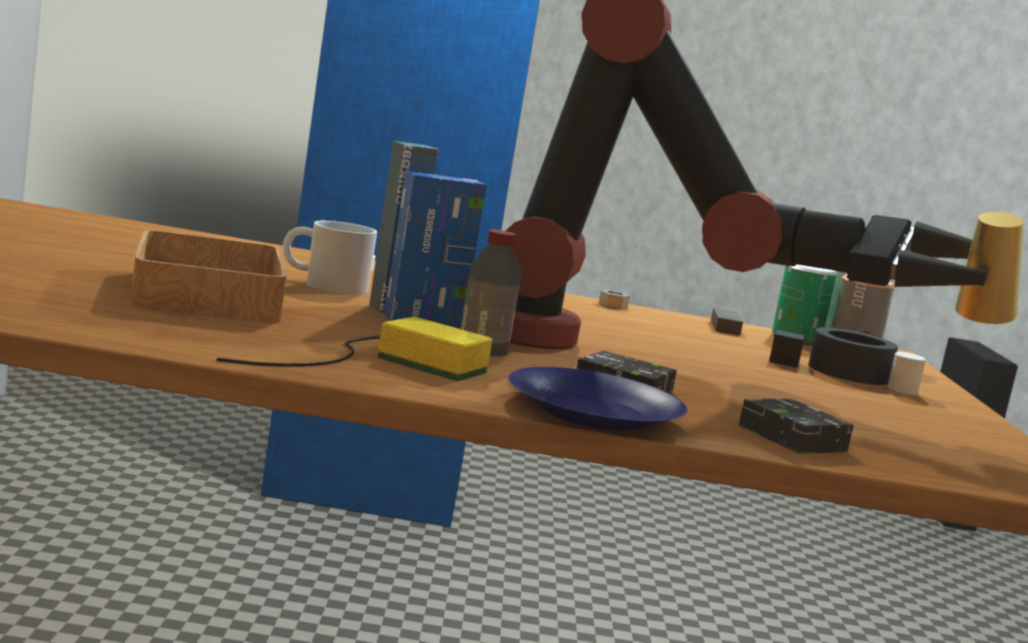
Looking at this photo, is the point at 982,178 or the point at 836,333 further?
the point at 982,178

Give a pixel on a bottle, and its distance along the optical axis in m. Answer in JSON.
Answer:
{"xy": [493, 292], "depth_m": 1.369}

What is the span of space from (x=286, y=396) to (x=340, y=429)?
1.87 meters

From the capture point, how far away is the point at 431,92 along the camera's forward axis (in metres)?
2.84

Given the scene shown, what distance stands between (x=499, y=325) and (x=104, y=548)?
154.5 centimetres

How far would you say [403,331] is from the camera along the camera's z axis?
1.27 m

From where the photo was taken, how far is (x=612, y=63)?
141.7cm

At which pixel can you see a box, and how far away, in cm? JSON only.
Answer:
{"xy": [796, 425], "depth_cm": 120.0}

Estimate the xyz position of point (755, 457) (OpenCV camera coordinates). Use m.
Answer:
(0.225, 0.127, 1.157)

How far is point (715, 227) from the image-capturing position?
4.840 ft

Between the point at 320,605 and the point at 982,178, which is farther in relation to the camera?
the point at 982,178

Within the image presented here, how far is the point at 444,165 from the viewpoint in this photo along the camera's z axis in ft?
9.42

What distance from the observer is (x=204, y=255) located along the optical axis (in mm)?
1529

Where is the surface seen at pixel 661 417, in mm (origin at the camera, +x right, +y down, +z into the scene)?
(142, 93, 1199)

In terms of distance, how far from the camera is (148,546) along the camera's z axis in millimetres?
2635

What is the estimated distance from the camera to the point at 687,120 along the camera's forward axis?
56.75 inches

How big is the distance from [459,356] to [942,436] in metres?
0.55

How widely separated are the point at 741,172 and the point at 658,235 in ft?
14.81

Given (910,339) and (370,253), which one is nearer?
(370,253)
